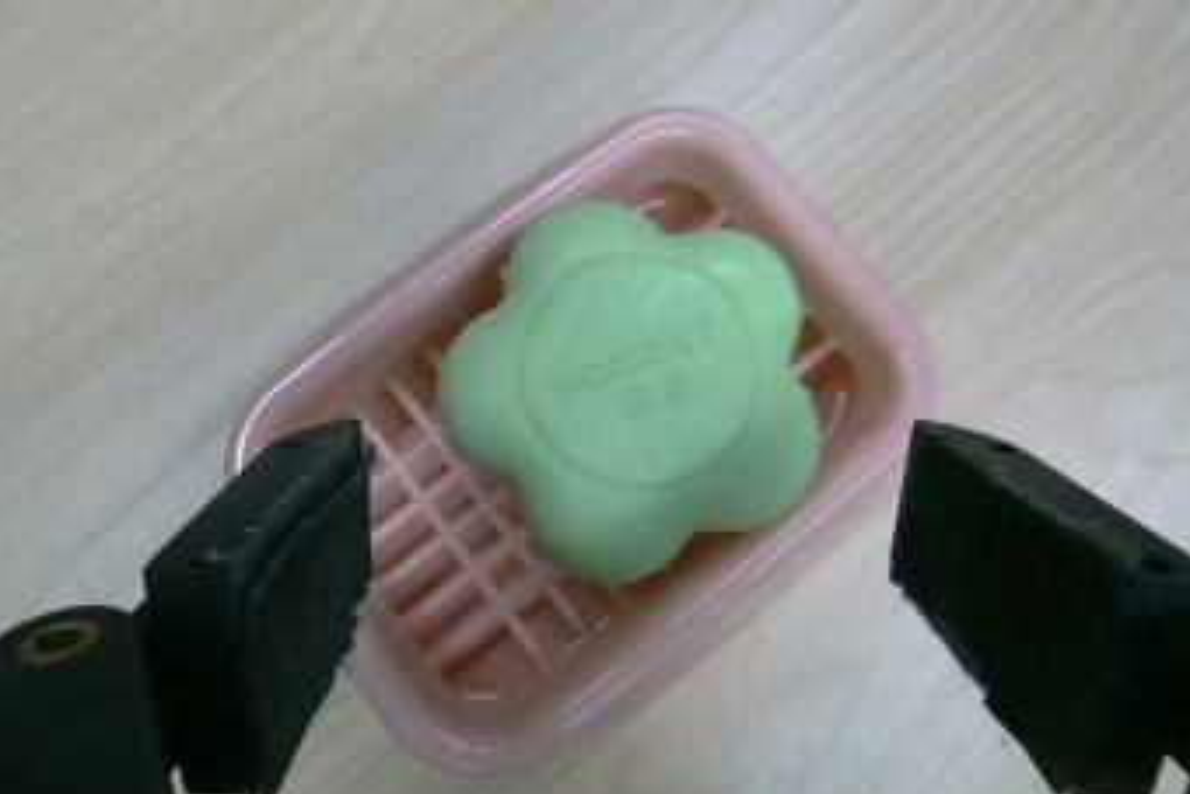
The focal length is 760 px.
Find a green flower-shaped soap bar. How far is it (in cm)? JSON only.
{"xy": [624, 400], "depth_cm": 12.1}
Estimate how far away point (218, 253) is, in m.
0.178
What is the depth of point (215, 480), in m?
0.169
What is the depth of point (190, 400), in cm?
17.2
